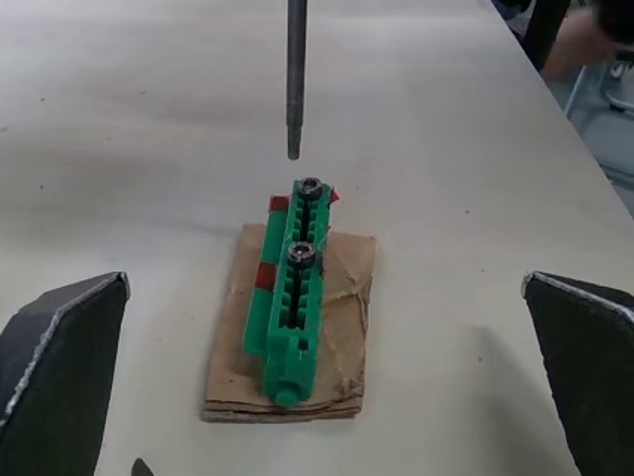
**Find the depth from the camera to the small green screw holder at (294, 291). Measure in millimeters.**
It's 105 mm away.

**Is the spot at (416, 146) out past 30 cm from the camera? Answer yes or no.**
No.

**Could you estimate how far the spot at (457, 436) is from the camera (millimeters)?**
The spot at (457, 436) sits about 100 mm away.

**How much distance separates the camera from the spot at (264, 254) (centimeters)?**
Close to 11.8 cm.

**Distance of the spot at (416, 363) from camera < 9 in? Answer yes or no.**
Yes.

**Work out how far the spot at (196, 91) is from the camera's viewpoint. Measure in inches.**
The spot at (196, 91) sits about 7.7 in away.

